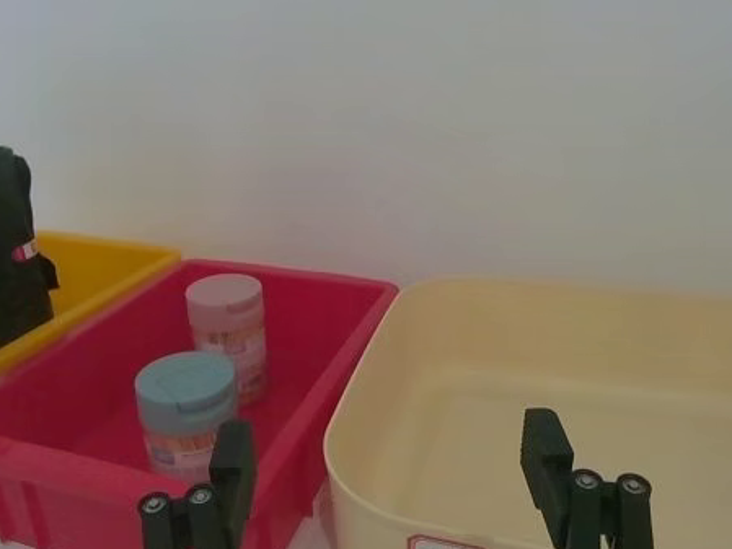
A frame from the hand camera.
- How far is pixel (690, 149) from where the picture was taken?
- Around 43.2 centimeters
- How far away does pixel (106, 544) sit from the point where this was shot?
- Around 30.0 centimeters
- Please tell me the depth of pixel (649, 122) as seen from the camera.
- Around 43.4 centimeters
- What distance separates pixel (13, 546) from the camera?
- Around 32.5 centimeters
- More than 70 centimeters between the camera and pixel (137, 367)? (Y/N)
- N
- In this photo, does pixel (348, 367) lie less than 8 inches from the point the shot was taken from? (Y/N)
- N
